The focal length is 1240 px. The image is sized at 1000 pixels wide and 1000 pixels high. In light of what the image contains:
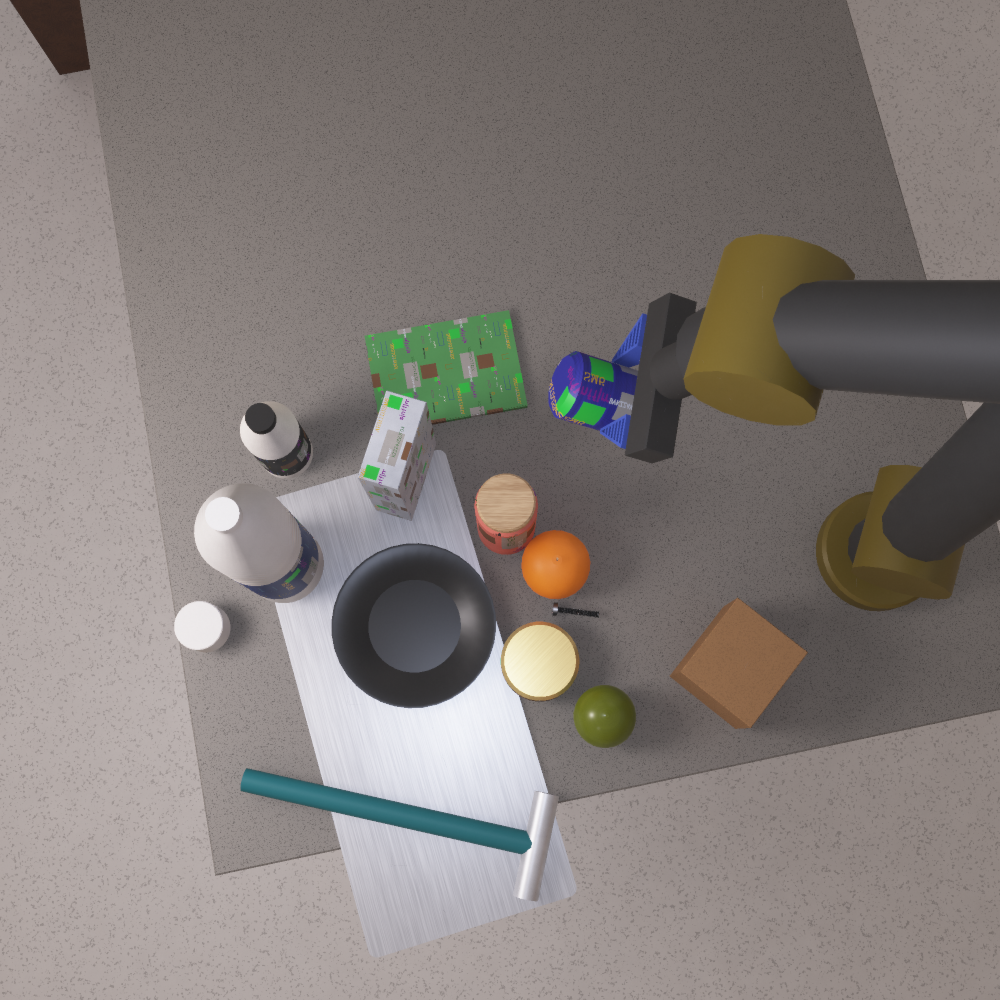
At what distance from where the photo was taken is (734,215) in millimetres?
1466

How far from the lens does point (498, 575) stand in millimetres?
1385

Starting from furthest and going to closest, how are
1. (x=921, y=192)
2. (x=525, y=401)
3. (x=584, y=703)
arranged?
1. (x=921, y=192)
2. (x=525, y=401)
3. (x=584, y=703)

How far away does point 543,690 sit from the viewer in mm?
1323

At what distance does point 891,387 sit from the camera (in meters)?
0.817

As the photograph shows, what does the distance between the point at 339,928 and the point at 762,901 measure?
2.485 feet

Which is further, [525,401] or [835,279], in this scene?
[525,401]

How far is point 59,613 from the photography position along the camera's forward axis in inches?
91.17

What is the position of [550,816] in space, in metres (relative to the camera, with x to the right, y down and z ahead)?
(0.053, 0.335, 1.309)

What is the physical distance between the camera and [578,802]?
2245 millimetres

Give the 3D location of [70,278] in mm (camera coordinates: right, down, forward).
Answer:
(-849, -438, 2443)

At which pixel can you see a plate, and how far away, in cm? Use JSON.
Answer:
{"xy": [413, 625], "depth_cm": 136.8}

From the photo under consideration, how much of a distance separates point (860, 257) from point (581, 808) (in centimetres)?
118.8

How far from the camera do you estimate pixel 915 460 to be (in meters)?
1.408

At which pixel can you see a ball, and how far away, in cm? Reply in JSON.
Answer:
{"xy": [604, 716], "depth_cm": 128.9}

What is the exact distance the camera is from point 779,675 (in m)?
1.274

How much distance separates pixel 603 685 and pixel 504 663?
0.356 ft

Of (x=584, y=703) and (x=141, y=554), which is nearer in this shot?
(x=584, y=703)

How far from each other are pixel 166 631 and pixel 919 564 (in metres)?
1.527
